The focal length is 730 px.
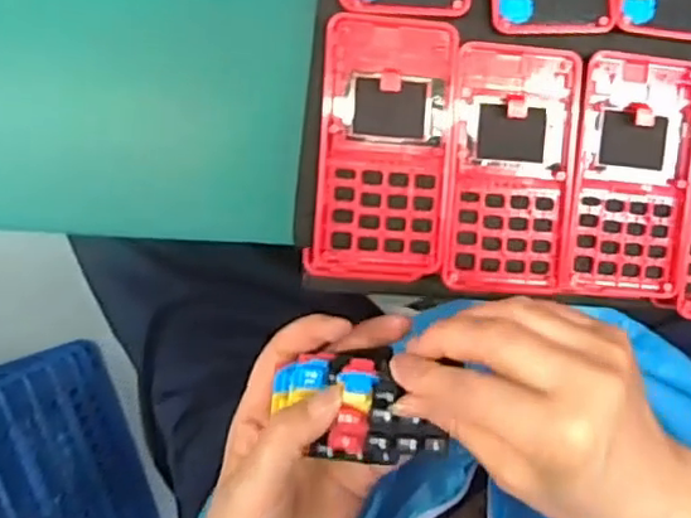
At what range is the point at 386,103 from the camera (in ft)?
1.200

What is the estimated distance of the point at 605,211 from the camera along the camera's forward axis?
360 millimetres

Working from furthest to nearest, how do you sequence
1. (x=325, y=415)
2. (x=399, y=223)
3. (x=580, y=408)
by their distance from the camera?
(x=399, y=223)
(x=325, y=415)
(x=580, y=408)

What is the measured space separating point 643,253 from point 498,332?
0.119 metres

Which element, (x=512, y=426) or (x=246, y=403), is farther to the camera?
(x=246, y=403)

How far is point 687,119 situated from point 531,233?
0.103 metres

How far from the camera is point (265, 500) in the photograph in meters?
0.344

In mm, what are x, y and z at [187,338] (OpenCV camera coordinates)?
(-121, 62, 650)

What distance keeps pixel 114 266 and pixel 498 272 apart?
0.376 m

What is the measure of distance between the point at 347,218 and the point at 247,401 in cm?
9.8

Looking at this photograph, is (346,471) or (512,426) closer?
(512,426)

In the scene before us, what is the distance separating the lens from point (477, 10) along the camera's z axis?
1.126ft

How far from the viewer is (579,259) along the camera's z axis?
36.8 cm

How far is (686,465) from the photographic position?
31.9 centimetres

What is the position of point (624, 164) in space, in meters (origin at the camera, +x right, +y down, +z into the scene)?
(0.144, -0.049, 0.355)

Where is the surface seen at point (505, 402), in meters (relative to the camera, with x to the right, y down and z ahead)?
(0.063, 0.056, 0.285)

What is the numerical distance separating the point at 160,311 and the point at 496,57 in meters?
0.384

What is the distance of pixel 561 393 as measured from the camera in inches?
10.88

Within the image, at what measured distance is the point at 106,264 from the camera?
644 millimetres

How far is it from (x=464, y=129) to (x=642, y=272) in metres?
0.121

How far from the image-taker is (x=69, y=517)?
1.034m

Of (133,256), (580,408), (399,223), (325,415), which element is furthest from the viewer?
(133,256)

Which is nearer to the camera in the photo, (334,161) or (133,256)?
(334,161)
